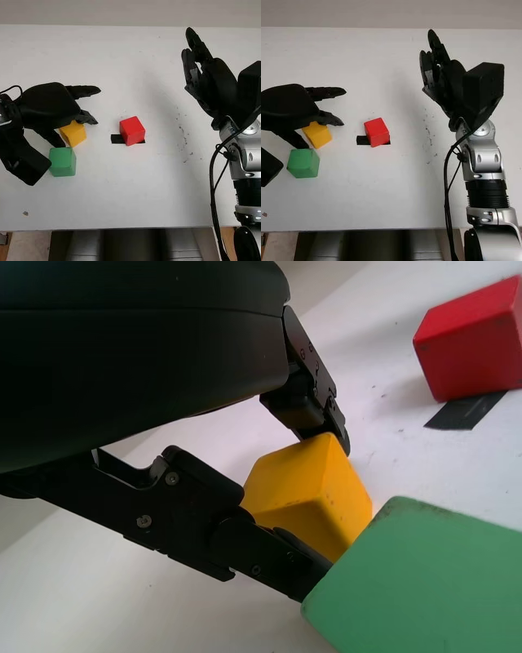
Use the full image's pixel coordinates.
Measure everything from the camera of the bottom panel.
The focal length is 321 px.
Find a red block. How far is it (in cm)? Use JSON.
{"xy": [473, 339], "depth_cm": 16.6}
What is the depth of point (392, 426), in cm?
21.1
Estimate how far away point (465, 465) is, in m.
0.159
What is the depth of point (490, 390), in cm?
18.2
